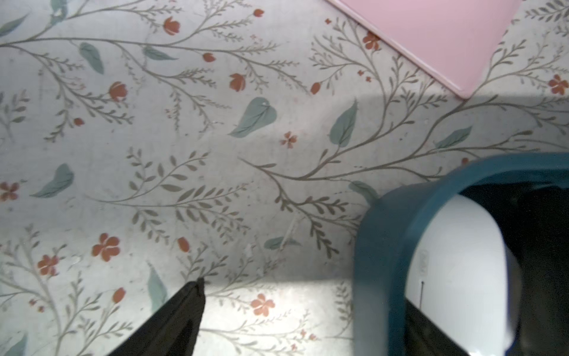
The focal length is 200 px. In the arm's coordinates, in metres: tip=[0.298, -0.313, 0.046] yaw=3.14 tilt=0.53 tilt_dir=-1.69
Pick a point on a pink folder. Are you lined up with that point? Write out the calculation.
Pink folder: pixel (447, 35)
Going straight down, the gripper lands at: (280, 265)
Error right in the picture ≈ 0.115 m
Error up in the picture ≈ 0.143 m
Picture right, in the arm's axes = (cos(yaw), sin(yaw)) = (cos(3.14), sin(3.14)) = (-1.000, 0.002)
Picture up, in the arm's axes = (-sin(yaw), cos(yaw)) = (-0.002, -1.000)
Move = error right · picture right + error up · picture up = 0.115 · (-1.000, 0.002) + 0.143 · (-0.002, -1.000) = (-0.115, -0.143) m
Target = tip + move = (0.298, -0.313) + (-0.115, -0.143) = (0.183, -0.456) m
Distance to move = √((-0.115)² + (-0.143)²) = 0.184 m
Lined up (within 0.02 m)? 0.184 ≥ 0.02, so no
